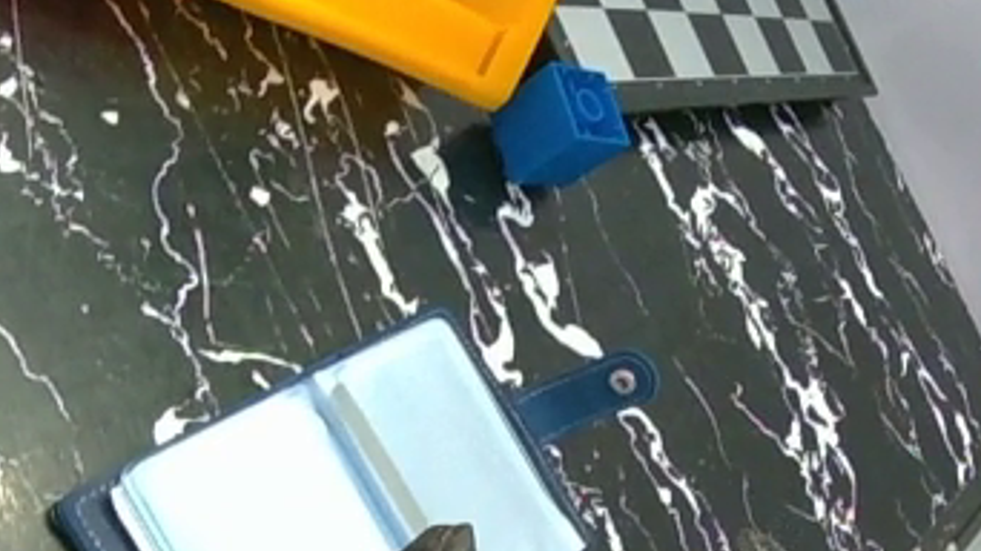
> Does a 0.03 metres opening suffice to grasp the small blue block across its width?
No.
